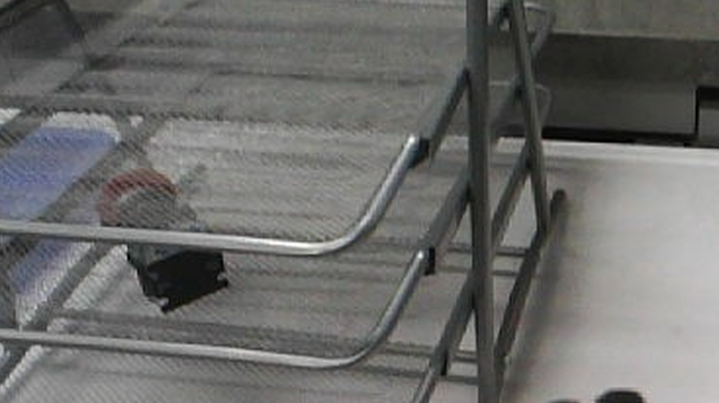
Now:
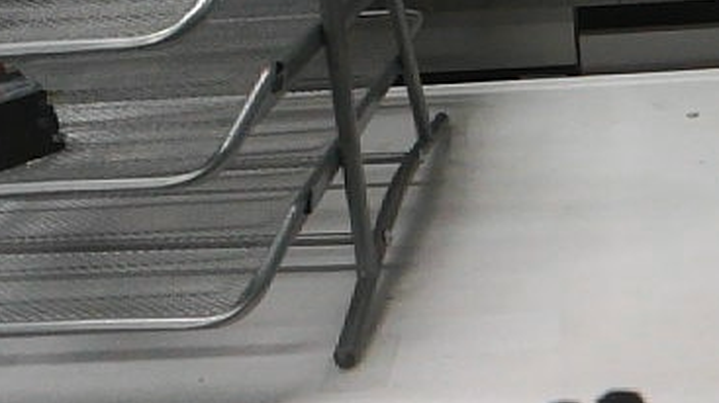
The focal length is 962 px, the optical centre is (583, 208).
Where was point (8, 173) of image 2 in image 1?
[178, 315]
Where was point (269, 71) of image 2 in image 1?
[421, 257]
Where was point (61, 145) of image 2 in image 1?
[224, 283]
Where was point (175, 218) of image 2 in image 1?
[308, 293]
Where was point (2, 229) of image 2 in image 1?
hidden
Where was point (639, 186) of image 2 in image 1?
out of view
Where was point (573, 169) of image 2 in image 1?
[684, 277]
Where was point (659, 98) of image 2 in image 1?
out of view
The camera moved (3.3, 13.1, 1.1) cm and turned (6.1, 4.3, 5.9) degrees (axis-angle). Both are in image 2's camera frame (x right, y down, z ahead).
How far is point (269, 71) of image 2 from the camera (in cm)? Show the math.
Match in image 1: (421, 257)
Lens distortion: small
Without the rotation = (421, 257) rotated by (-6.1, -4.3, -5.9) degrees = (355, 383)
Disparity in y = 383 - 71 = 312 px
Pixels from centre = 383 - 208 = 175 px
Depth = (focal length * move down - pixels from centre * move ahead) / disparity = (962 * 13.1 - 175 * 1.1) / 312 = (12602.2 - 192.5) / 312 = 12409.7 / 312 = 39.8 cm
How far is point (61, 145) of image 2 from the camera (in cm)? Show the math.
Match in image 1: (224, 283)
Lens distortion: small
Without the rotation = (224, 283) rotated by (-6.1, -4.3, -5.9) degrees = (148, 434)
Disparity in y = 434 - 145 = 289 px
Pixels from centre = 434 - 208 = 226 px
Depth = (focal length * move down - pixels from centre * move ahead) / disparity = (962 * 13.1 - 226 * 1.1) / 289 = (12602.2 - 248.6) / 289 = 12353.6 / 289 = 42.7 cm
